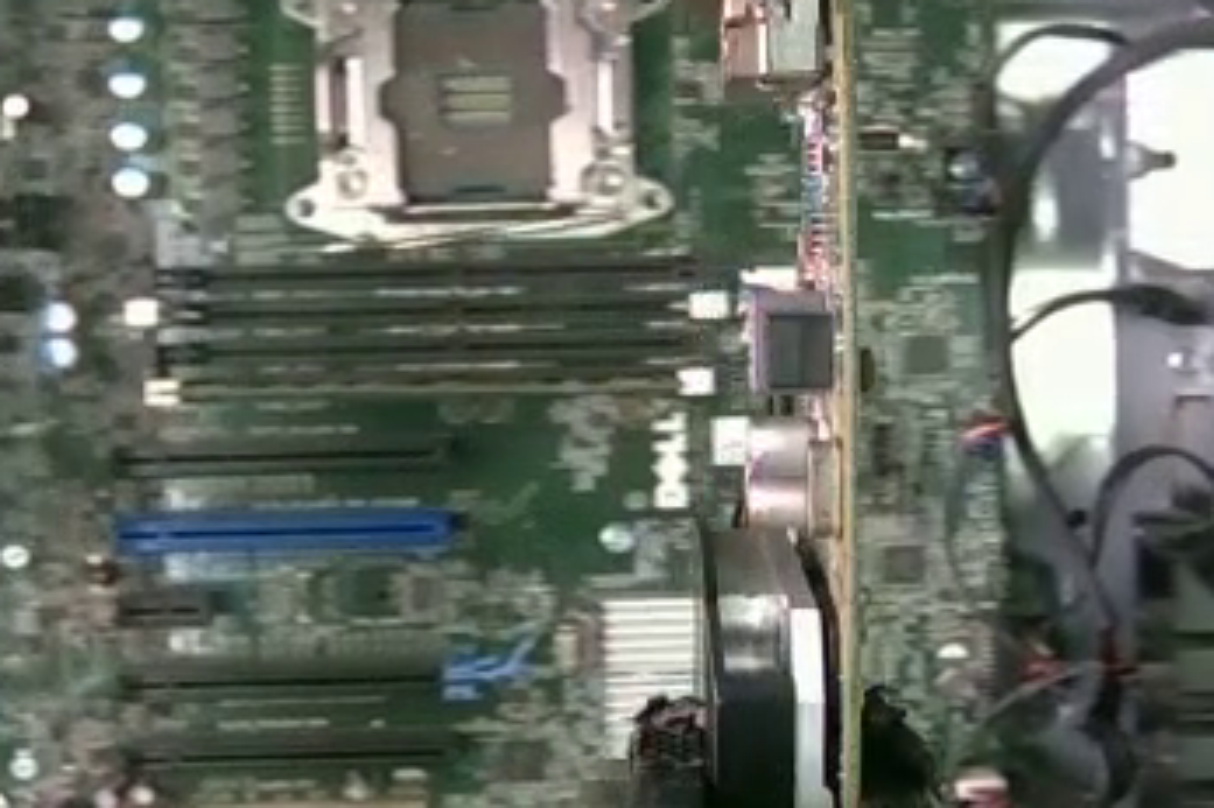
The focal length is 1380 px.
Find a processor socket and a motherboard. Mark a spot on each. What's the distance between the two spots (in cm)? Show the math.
Processor socket: at (474, 78), depth: about 37.2 cm
Motherboard: at (355, 278), depth: about 37.3 cm
Difference in the image plane: about 6.3 cm
Depth difference = 37.3 - 37.2 = 0.1 cm
Straight-line distance = sqrt(difference in the image plane^2 + depth difference^2) = sqrt(6.3^2 + 0.1^2) = 6.3 cm
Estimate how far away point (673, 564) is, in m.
0.379
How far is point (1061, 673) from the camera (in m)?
0.375
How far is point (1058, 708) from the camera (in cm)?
37.9
